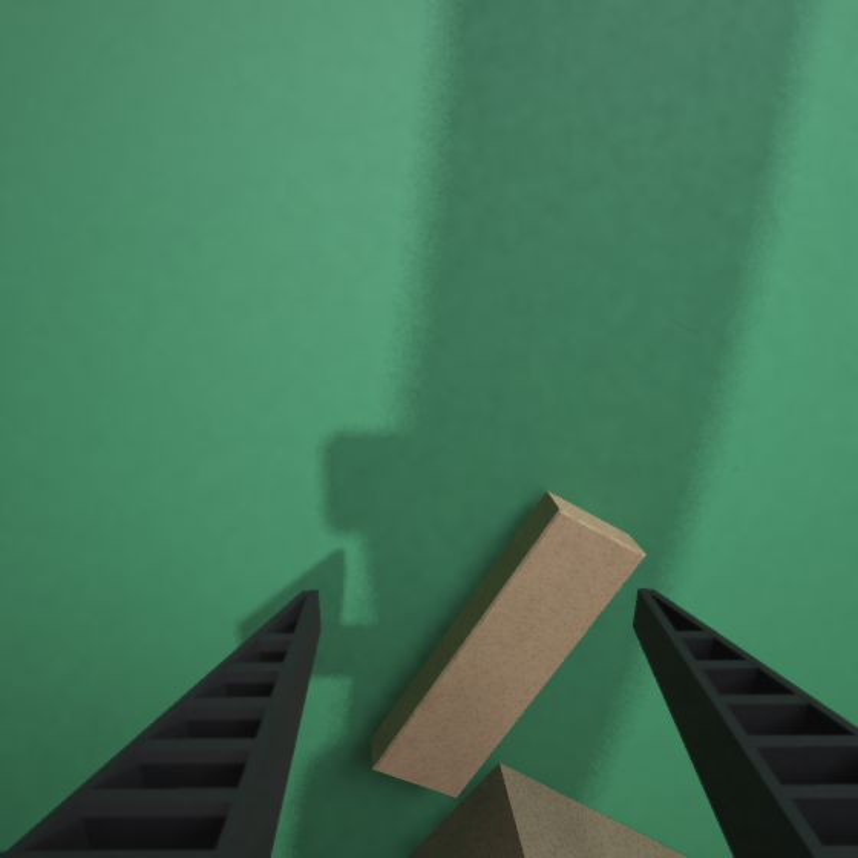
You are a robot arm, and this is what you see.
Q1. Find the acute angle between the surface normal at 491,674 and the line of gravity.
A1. approx. 0°

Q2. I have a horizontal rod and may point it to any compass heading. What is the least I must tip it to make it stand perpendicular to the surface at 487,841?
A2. approx. 0°

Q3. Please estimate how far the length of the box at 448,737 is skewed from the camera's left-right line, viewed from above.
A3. approx. 59°

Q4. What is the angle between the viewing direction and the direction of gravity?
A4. approx. 21°

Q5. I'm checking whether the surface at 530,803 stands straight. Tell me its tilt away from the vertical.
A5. approx. 0°

